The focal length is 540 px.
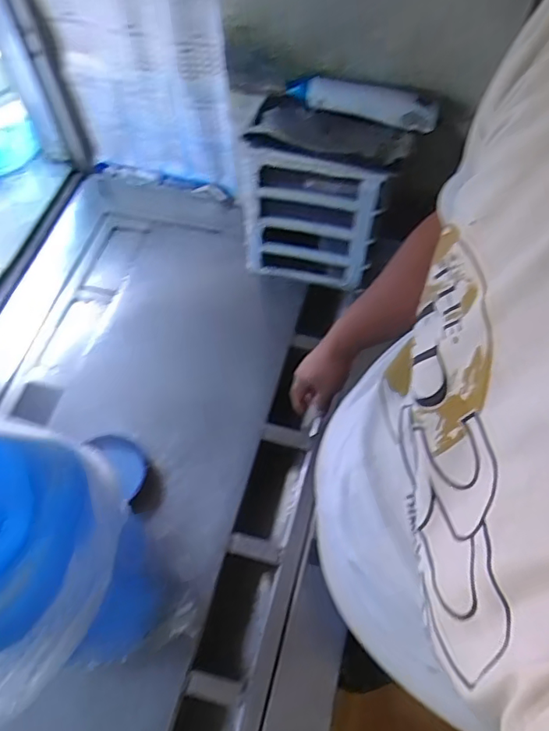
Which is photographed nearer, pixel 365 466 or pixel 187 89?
pixel 365 466

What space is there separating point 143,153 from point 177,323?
1.334 ft

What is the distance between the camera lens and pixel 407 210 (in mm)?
944

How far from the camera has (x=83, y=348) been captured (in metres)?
0.952

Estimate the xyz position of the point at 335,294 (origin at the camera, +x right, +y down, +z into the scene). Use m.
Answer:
(0.114, -0.132, 1.013)

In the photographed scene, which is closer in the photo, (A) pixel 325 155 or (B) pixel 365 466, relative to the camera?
(B) pixel 365 466

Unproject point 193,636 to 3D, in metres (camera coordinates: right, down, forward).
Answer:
(-0.107, 0.361, 0.723)

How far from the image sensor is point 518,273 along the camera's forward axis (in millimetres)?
268

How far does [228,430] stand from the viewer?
90.0 centimetres

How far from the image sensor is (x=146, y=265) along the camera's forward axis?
41.64 inches

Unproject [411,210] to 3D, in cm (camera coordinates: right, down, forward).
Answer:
(23.8, -26.9, 94.4)

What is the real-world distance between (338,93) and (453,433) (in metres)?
0.684

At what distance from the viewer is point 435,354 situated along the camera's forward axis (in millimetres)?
328

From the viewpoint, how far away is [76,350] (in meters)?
0.947

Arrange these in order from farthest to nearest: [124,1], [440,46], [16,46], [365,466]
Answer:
[16,46] > [124,1] > [440,46] > [365,466]

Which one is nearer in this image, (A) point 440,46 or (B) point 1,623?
(B) point 1,623

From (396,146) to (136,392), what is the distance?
570 mm

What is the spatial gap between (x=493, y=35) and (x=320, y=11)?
0.255 metres

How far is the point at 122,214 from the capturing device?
1135 millimetres

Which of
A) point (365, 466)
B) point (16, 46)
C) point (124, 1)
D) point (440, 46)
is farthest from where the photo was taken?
point (16, 46)

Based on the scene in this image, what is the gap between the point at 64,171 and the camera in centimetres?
118.8

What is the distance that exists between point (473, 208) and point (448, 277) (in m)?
0.042

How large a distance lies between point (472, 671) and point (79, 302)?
0.925 meters
